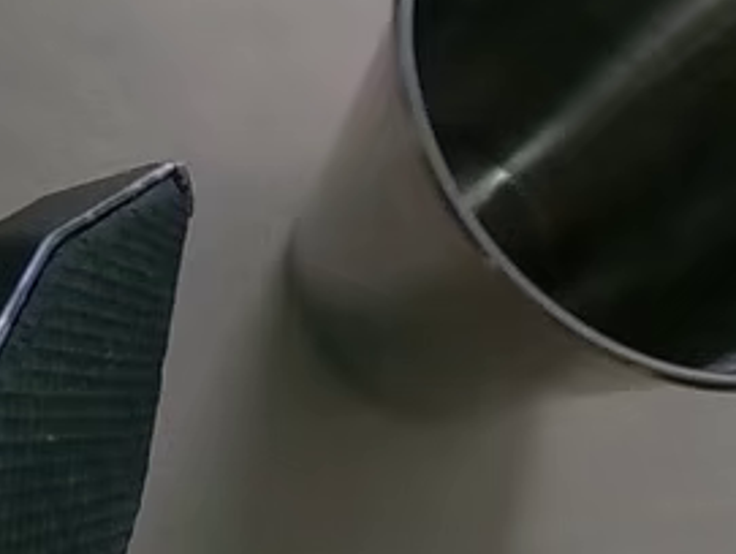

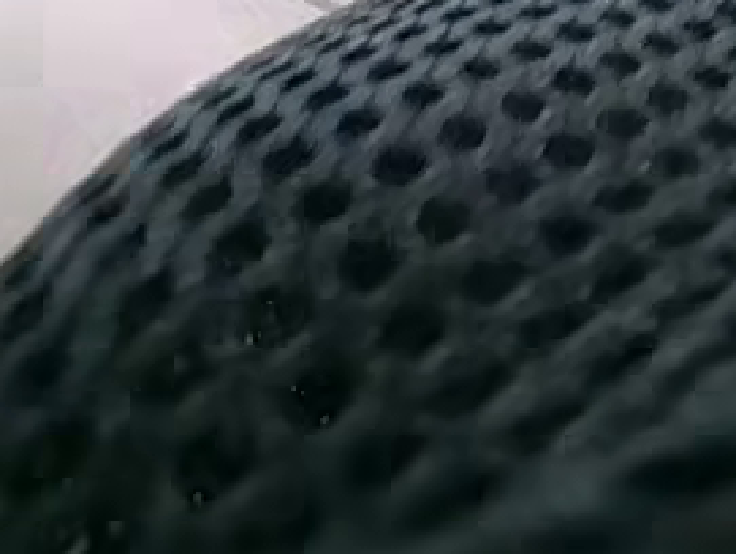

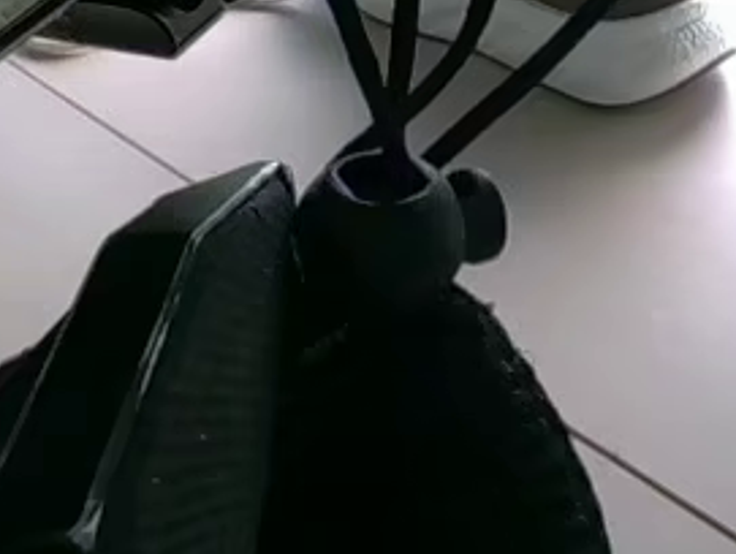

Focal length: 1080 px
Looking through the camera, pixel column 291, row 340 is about 103 mm away.
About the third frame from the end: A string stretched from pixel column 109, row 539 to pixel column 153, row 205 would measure 28 mm.
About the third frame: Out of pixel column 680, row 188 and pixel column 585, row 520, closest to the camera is pixel column 585, row 520.
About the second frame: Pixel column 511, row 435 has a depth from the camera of 68 mm.
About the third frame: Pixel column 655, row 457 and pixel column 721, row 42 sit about 207 mm from each other.
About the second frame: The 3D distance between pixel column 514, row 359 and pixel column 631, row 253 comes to 13 mm.
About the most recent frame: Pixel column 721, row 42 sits 437 mm from the camera.
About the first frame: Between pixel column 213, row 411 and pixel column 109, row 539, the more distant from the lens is pixel column 213, row 411.
